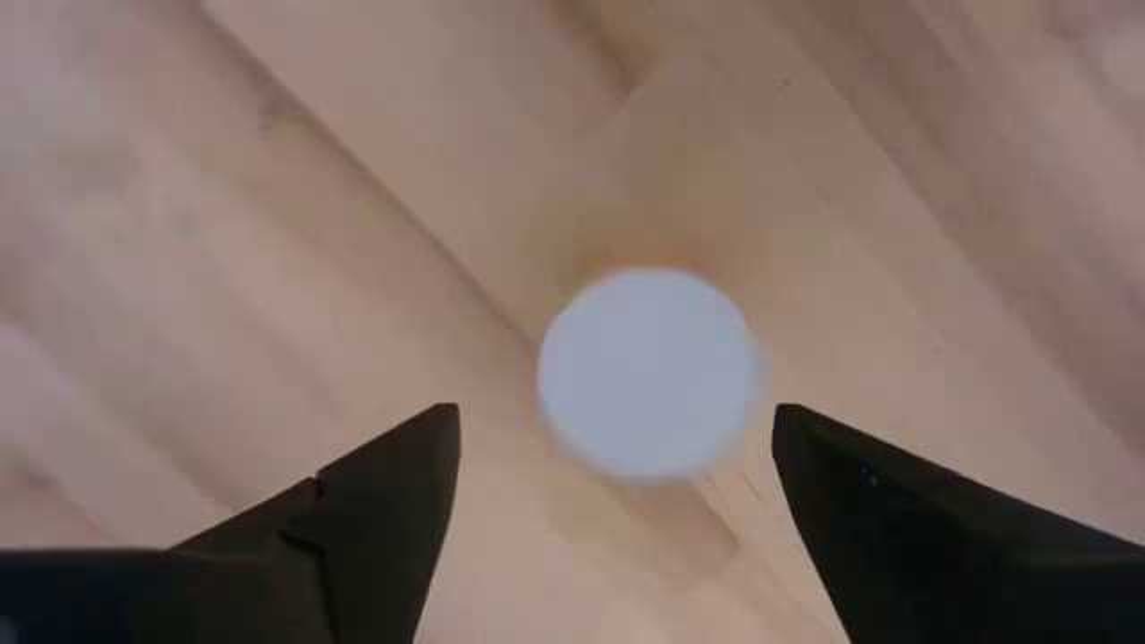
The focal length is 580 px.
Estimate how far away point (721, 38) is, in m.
0.160
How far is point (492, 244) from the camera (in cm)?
18.2
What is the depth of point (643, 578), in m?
0.208
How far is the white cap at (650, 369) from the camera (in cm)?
11.9
